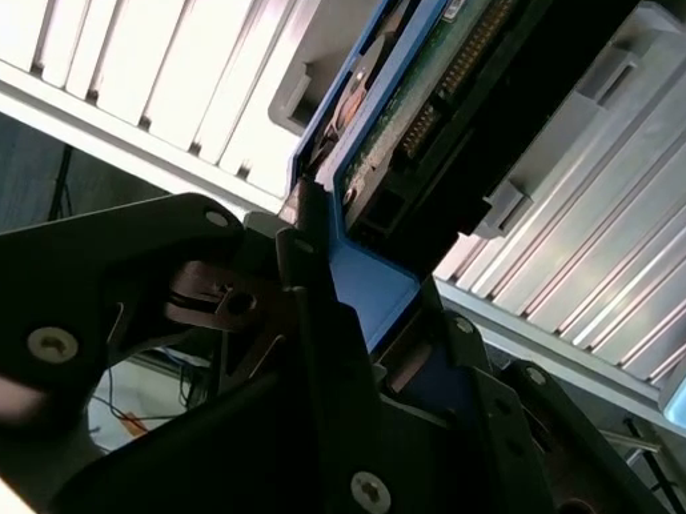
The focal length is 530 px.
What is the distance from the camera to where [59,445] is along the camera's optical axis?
66mm

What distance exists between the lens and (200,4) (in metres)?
0.349

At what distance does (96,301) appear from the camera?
0.248ft

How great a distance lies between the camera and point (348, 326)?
94mm

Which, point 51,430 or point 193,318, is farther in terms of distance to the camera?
point 193,318

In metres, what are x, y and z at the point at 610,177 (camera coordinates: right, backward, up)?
(0.207, -0.420, 0.061)

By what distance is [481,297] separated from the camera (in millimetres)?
469

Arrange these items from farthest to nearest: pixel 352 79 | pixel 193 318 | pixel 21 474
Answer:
1. pixel 352 79
2. pixel 193 318
3. pixel 21 474

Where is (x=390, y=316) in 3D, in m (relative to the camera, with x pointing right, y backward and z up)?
(0.012, -0.135, -0.015)

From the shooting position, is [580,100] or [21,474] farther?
[580,100]

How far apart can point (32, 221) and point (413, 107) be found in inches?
55.60

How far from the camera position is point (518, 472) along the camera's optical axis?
81 mm

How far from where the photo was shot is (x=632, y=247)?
1.478ft

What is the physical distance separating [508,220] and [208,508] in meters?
0.374

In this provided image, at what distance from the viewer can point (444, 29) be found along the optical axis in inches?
5.04

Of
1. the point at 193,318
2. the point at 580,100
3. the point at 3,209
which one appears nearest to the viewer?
the point at 193,318

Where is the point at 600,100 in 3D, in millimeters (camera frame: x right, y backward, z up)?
(172, -365, 105)

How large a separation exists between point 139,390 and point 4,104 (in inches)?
45.40

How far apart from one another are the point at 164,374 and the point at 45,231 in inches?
53.69

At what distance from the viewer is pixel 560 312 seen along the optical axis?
0.479m

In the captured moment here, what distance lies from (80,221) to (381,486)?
0.214ft

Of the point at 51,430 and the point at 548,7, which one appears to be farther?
the point at 548,7

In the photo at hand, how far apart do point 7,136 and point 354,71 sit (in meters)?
1.255
